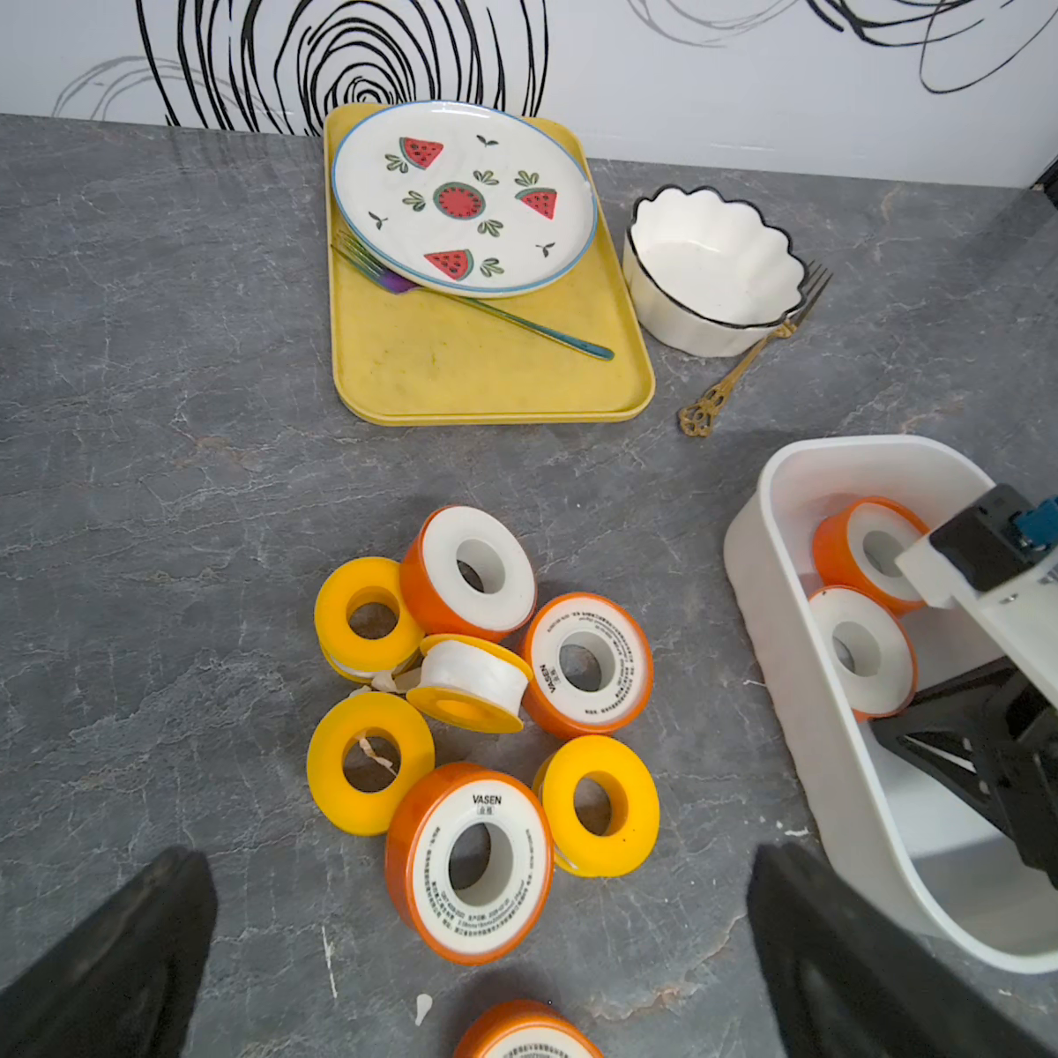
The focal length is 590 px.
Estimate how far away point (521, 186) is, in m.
0.488
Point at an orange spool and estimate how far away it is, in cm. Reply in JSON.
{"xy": [469, 923], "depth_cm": 24.6}
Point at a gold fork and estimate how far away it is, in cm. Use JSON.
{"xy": [698, 413], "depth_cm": 42.4}
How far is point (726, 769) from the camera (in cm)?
32.1
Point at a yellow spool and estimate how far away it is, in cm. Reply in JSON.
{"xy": [369, 714], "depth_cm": 28.2}
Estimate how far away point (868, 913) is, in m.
0.074
